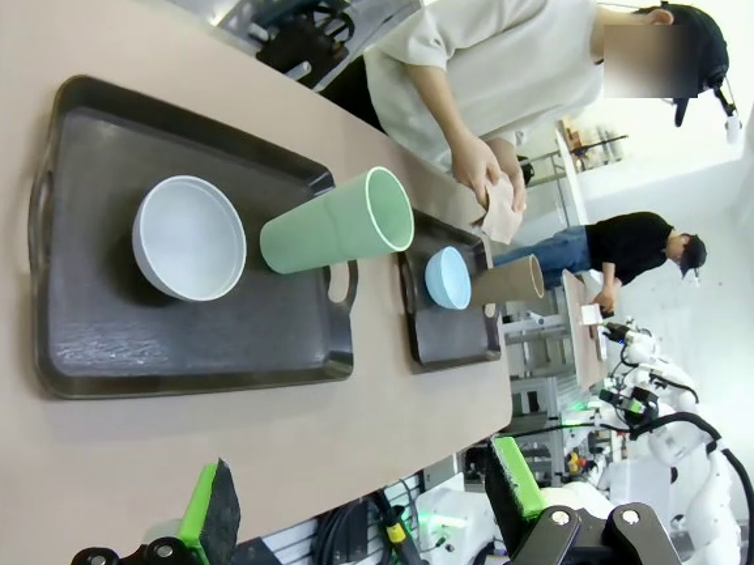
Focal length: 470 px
<question>Which one is more distant from the lens: the white bowl at (188, 237) or the light blue bowl at (447, 276)?</question>
<answer>the light blue bowl</answer>
<question>Before the grasp: does the green tumbler fit within a 20 centimetres grip aperture? Yes or no?</question>
<answer>yes</answer>
<question>What is the distance between the camera and the green tumbler?</question>
<answer>46.3 centimetres</answer>
<question>For the log: distance between the light blue bowl at (447, 276) and the green tumbler at (363, 219)?</question>
<answer>44.5 centimetres</answer>
